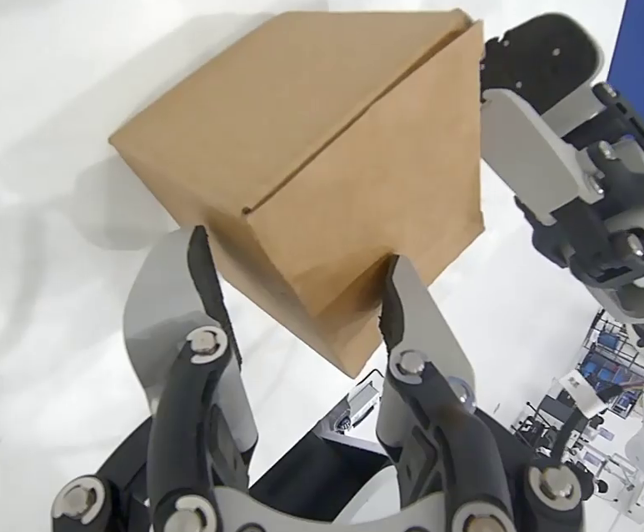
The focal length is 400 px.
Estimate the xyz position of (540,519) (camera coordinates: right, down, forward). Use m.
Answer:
(0.036, 0.042, 0.064)

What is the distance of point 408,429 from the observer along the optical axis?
0.080 m

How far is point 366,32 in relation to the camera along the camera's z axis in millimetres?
111

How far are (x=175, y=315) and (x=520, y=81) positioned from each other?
0.172 meters

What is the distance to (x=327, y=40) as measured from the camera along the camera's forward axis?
0.117 m

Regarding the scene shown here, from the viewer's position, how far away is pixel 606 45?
1.272 ft

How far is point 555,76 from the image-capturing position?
16.3cm

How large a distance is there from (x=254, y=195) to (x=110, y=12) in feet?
0.268

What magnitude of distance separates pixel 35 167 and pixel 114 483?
9.4cm

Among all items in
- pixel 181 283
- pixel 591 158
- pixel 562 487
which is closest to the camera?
pixel 562 487

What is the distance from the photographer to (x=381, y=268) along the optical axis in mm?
121

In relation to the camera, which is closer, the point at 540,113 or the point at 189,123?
the point at 189,123

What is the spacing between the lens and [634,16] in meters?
0.761

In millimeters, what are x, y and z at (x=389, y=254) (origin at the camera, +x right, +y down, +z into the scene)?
(20, -3, 120)

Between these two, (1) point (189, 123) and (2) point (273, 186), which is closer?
(2) point (273, 186)

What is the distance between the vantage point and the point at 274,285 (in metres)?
0.105

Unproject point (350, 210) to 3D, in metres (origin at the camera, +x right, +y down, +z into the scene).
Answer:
(0.007, -0.014, 0.099)

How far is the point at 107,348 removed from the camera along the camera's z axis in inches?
6.10

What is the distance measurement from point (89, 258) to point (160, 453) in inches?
3.75

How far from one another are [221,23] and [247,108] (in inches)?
2.08

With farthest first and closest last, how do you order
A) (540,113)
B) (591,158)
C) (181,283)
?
(540,113), (591,158), (181,283)
